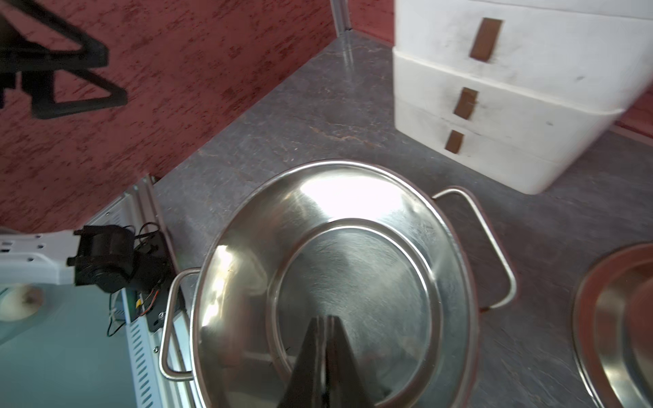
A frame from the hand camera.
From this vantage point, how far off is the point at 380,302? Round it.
13 in
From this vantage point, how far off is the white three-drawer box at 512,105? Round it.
11 in
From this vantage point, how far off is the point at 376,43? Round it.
25 in
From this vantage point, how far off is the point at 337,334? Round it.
3 in
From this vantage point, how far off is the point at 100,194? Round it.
24 in
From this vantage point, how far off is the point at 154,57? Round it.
20 in
